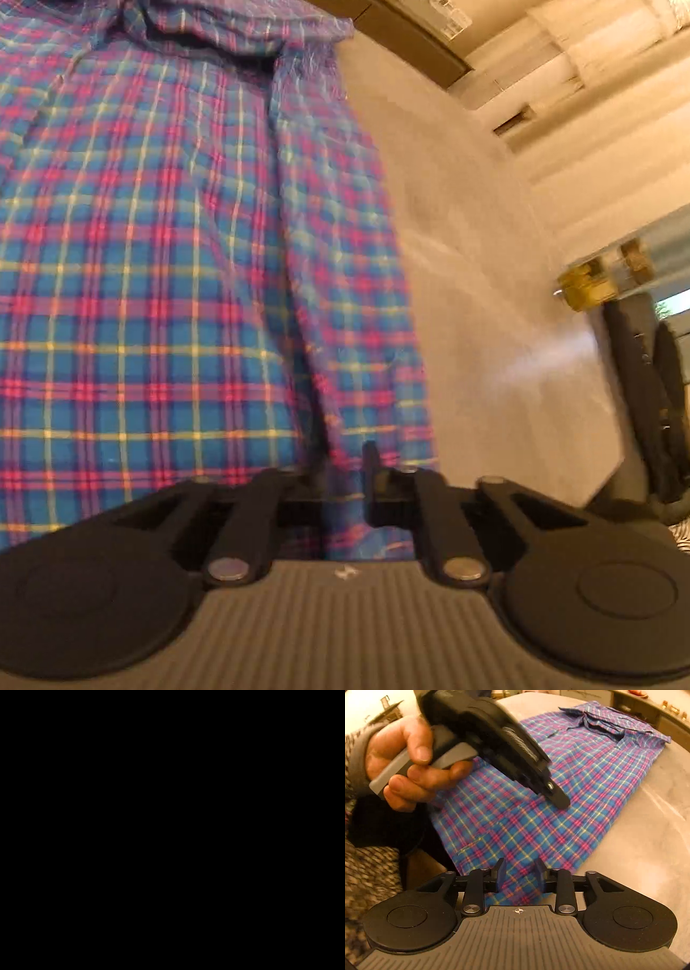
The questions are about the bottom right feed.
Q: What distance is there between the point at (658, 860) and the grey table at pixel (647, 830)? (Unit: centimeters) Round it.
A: 5
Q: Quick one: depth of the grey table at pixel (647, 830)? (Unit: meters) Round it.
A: 0.21
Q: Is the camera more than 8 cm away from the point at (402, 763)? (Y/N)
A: Y
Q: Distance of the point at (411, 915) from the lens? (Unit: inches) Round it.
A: 2
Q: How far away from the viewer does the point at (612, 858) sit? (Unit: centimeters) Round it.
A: 19
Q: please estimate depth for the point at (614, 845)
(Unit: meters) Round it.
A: 0.20
